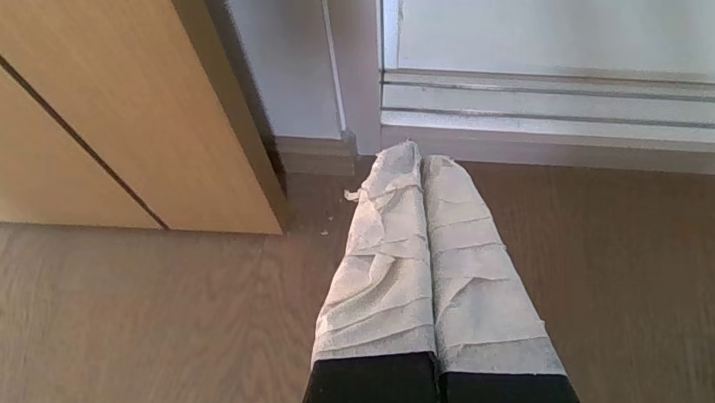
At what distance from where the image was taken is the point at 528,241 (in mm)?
744

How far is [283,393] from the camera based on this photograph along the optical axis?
26.14 inches

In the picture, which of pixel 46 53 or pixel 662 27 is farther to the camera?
pixel 662 27

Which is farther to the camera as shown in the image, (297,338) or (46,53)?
(297,338)

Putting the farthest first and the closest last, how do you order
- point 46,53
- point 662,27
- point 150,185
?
point 662,27, point 150,185, point 46,53

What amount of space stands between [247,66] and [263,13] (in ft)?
0.28

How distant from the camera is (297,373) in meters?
0.67

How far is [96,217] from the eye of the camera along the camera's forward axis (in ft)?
2.29

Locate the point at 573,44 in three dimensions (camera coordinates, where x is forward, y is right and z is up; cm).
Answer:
(77.8, 30.2, 21.7)

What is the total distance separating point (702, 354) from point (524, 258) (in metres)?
0.23

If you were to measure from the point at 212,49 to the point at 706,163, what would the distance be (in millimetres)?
665

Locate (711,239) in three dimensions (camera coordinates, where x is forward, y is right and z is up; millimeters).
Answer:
(733, 464, -50)

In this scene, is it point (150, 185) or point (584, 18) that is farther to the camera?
point (584, 18)

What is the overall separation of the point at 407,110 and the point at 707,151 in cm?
39.4

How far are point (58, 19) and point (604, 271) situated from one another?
25.88 inches

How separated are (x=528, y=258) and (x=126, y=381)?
519 mm

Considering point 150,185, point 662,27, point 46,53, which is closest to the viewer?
point 46,53

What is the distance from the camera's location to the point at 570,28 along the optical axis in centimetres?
79.0

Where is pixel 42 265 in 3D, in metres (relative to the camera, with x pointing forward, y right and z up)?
(0.741, -0.410, -0.084)

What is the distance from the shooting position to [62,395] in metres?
0.67

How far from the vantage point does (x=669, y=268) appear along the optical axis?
72.0cm

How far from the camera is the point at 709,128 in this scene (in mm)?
724

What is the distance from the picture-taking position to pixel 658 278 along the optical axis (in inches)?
28.16
